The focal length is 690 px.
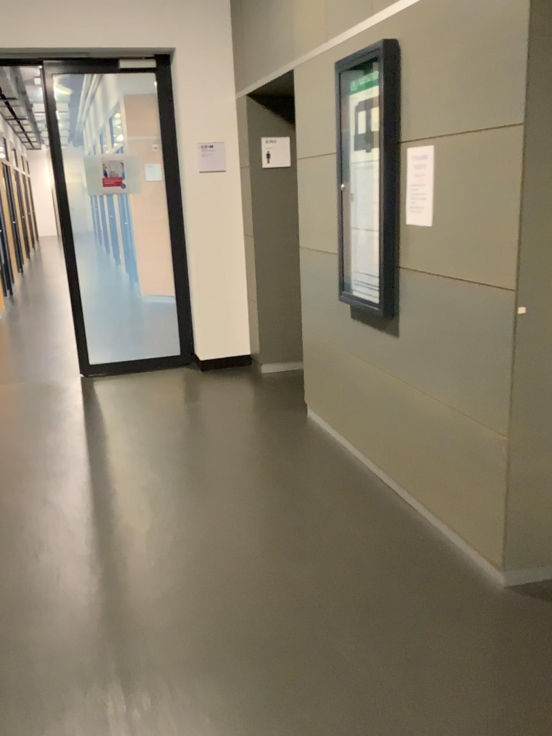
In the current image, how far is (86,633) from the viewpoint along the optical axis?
92.3 inches

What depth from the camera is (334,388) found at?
3945mm

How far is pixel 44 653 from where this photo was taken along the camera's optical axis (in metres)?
2.25

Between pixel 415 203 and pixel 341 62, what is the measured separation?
92 centimetres

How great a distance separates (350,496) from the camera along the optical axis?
331 centimetres

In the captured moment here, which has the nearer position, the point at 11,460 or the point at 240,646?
the point at 240,646

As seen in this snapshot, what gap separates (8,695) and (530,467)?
1.83m

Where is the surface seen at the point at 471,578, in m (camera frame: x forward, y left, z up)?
(2.57, -0.73, -0.78)

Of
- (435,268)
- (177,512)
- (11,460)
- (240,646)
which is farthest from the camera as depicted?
(11,460)

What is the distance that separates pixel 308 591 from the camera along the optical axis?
254cm

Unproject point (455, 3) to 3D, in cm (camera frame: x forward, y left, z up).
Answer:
(237, -61, 124)

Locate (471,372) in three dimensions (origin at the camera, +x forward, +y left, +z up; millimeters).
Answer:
(2563, -723, -17)

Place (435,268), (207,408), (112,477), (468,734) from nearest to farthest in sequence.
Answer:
(468,734), (435,268), (112,477), (207,408)

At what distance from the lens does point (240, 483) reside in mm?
3508

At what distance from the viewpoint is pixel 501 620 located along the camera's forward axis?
2328 mm

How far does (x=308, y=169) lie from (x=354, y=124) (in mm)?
710

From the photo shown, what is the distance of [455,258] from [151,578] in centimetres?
168

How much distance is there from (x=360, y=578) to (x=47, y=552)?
132 centimetres

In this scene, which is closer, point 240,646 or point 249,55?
point 240,646

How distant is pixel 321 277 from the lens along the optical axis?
3953 mm

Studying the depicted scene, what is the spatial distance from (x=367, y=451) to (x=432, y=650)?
148 centimetres

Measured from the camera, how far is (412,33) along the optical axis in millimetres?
2663

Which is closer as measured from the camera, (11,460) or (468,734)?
(468,734)
